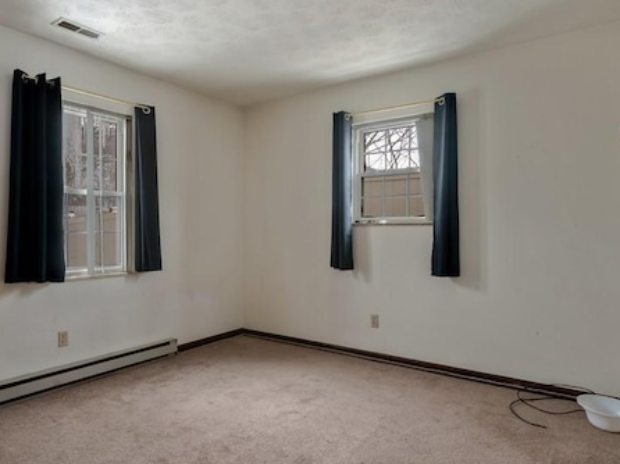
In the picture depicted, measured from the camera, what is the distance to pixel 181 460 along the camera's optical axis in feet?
7.26

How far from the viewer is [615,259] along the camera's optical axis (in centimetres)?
303

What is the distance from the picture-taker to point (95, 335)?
352 centimetres

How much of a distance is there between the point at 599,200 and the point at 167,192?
3511 mm

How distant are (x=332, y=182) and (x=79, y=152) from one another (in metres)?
2.22

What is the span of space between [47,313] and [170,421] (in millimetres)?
1350

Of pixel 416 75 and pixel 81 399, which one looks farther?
pixel 416 75

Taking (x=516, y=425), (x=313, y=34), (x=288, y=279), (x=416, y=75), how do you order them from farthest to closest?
1. (x=288, y=279)
2. (x=416, y=75)
3. (x=313, y=34)
4. (x=516, y=425)

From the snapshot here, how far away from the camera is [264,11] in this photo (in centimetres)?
283

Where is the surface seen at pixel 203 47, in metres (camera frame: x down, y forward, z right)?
(-1.43, 3.38, -0.83)

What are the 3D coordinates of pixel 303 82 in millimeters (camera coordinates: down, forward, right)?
(-1436, 4236, -67)

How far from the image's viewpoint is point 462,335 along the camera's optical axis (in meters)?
3.63

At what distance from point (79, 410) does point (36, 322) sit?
78cm

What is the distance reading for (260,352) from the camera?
426 centimetres

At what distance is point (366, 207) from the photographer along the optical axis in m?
4.23

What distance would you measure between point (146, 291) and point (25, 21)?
2.26m

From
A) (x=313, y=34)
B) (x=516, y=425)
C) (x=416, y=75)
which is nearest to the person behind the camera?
(x=516, y=425)

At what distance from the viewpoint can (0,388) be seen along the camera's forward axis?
283cm

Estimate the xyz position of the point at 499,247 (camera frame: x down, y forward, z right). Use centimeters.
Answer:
(13, 346, 146)

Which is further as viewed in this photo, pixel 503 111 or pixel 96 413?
pixel 503 111

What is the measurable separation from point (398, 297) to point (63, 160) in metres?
3.00

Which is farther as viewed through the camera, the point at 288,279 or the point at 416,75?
the point at 288,279

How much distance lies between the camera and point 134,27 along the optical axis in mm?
2994
